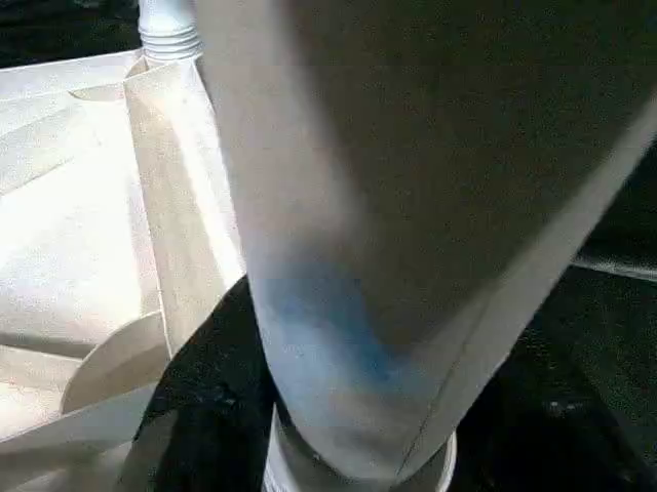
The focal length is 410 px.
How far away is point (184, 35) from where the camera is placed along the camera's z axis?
269mm

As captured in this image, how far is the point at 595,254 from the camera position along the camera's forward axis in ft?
0.642

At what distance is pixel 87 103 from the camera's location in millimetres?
252

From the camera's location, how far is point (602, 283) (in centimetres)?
18.6

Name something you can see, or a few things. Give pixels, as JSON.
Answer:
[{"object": "broad white tube", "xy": [390, 236]}]

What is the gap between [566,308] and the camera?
17.8 cm

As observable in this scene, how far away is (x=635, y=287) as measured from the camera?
0.603ft
